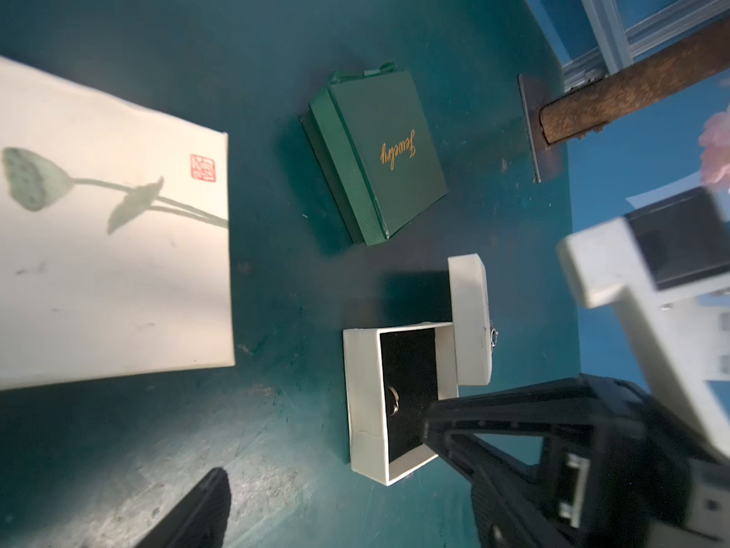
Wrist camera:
In camera coordinates, the spot at pixel (218, 31) has a depth of 16.1 cm.
From where the picture was taken, the spot at pixel (669, 390) is about 11.6 cm away.
distance from the spot at pixel (669, 390) to the spot at pixel (320, 376) is roughly 15.6 cm
The spot at pixel (75, 95) has a depth from the camera of 9.2 cm.
Relative to the camera, the spot at pixel (506, 289) sits at a depth of 37.1 cm.
The spot at pixel (489, 45) sits 39.6 cm from the camera.
Weighing the spot at pixel (115, 222) against the spot at pixel (320, 376) for camera distance, the nearer is the spot at pixel (115, 222).
As the crow flies, the spot at pixel (75, 95) to the spot at pixel (115, 222) is 3.7 cm.
